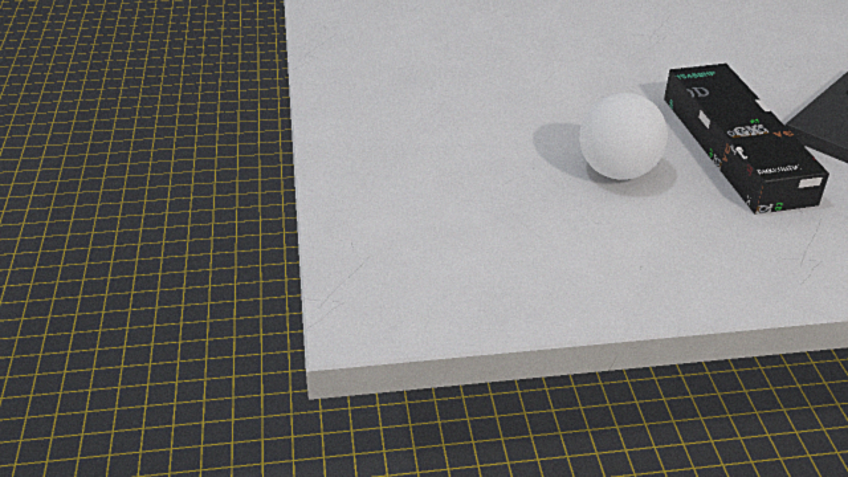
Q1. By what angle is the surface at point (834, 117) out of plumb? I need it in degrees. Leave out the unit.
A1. 90

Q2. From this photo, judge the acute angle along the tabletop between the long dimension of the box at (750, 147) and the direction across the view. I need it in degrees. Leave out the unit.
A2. 77

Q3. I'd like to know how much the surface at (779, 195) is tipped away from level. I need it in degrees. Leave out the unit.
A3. 90

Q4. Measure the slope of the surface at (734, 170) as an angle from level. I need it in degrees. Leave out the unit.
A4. 90

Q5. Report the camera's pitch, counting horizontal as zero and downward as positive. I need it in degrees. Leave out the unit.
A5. 39

